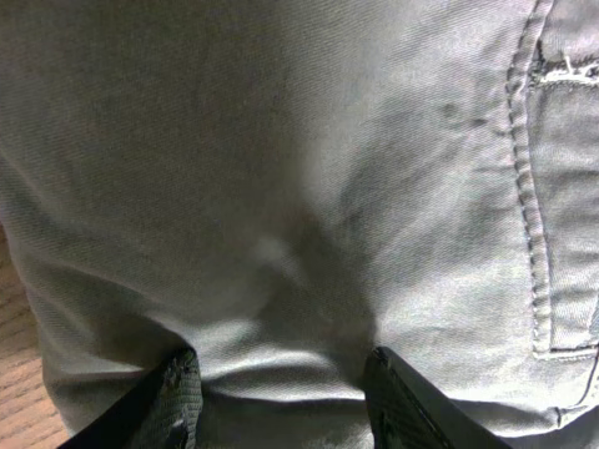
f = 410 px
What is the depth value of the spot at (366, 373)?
0.102 m
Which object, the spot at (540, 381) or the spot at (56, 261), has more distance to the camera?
the spot at (540, 381)
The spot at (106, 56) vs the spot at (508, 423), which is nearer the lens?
the spot at (106, 56)
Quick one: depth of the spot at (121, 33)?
0.068 m
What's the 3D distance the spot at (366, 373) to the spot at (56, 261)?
0.076 m
